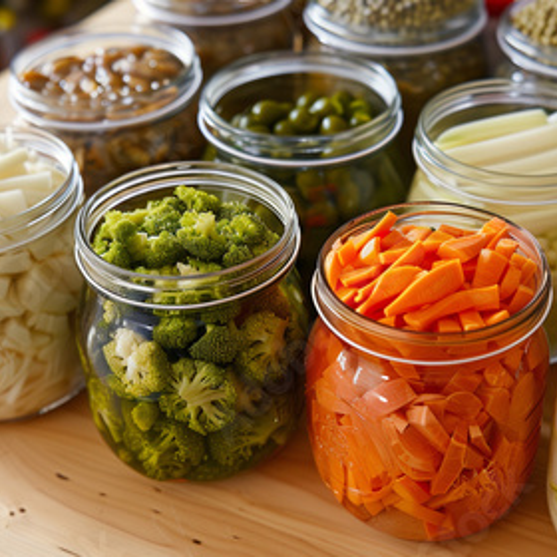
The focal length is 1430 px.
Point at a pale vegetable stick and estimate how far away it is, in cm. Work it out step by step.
Position in the image: (490, 128)
Opposite edges: (434, 142), (546, 114)
Apparent size = √((546 - 434)² + (142 - 114)²) = 115 px
Actual size ≈ 5.9 cm
Distance from the camera = focal length · actual size / apparent size = 1430 · 5.9 / 115 = 73.4 cm
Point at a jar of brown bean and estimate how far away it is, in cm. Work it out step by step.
Position in the image: (112, 96)
Opposite edges: (10, 78), (197, 112)
Apparent size = √((197 - 10)² + (112 - 78)²) = 190 px
Actual size ≈ 10.2 cm
Distance from the camera = focal length · actual size / apparent size = 1430 · 10.2 / 190 = 76.8 cm
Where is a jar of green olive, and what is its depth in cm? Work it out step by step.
Position in the image: (311, 134)
Opposite edges: (217, 72), (402, 199)
Apparent size = √((402 - 217)² + (199 - 72)²) = 224 px
Actual size ≈ 11.6 cm
Distance from the camera = focal length · actual size / apparent size = 1430 · 11.6 / 224 = 74.1 cm
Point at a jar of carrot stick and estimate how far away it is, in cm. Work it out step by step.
Position in the image: (426, 367)
Opposite edges: (418, 538), (438, 203)
Apparent size = √((438 - 418)² + (538 - 203)²) = 336 px
Actual size ≈ 14.7 cm
Distance from the camera = focal length · actual size / apparent size = 1430 · 14.7 / 336 = 62.6 cm
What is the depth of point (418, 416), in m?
0.61
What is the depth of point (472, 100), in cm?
77.0
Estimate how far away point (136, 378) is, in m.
0.64
